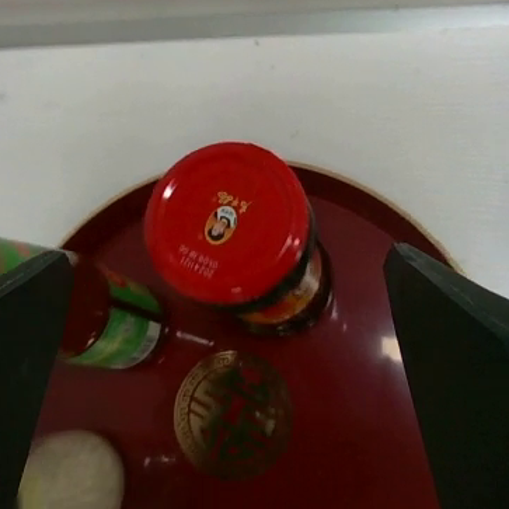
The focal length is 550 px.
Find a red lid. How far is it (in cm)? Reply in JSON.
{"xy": [229, 212], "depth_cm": 21.5}
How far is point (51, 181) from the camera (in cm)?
40.9
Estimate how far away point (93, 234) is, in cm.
36.4
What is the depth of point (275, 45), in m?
0.407
